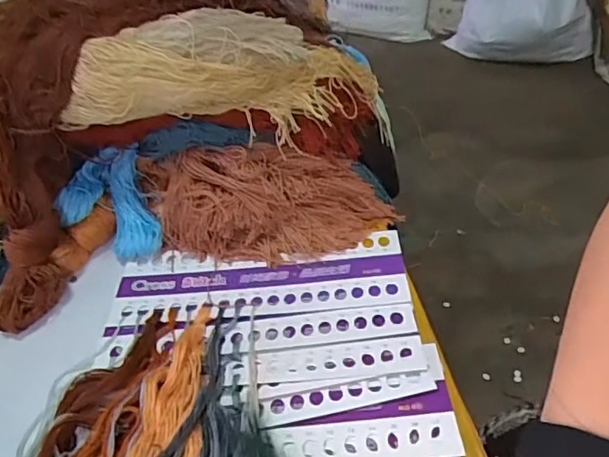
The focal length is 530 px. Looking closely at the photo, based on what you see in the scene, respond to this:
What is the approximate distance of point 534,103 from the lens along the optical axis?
1415 millimetres

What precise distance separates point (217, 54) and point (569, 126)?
1213 mm

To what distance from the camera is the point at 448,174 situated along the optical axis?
1.308m

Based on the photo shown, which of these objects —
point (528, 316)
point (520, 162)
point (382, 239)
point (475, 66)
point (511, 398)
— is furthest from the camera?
point (475, 66)

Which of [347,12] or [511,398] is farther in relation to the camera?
[347,12]

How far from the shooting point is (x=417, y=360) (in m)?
0.366

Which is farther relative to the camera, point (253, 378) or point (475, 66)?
point (475, 66)

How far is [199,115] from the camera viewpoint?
0.437m

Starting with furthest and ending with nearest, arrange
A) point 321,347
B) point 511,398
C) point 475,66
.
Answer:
point 475,66 > point 511,398 > point 321,347

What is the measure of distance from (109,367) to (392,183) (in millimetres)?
292

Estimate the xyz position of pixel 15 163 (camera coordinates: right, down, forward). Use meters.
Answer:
(-0.223, -0.050, 0.405)

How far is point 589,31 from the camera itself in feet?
4.953

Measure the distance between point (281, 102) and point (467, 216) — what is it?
872mm

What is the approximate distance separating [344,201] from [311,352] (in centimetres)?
14.3

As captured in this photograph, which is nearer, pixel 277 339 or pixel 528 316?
pixel 277 339

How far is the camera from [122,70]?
401 millimetres

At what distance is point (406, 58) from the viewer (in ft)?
4.998

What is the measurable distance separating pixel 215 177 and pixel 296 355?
166mm

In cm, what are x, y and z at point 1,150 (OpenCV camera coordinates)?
(-22.8, -5.9, 39.6)

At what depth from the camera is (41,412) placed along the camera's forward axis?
0.368 meters

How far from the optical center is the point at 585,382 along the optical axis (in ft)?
0.795

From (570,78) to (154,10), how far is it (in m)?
1.372

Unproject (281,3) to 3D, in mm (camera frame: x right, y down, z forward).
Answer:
(-27, -269, 639)
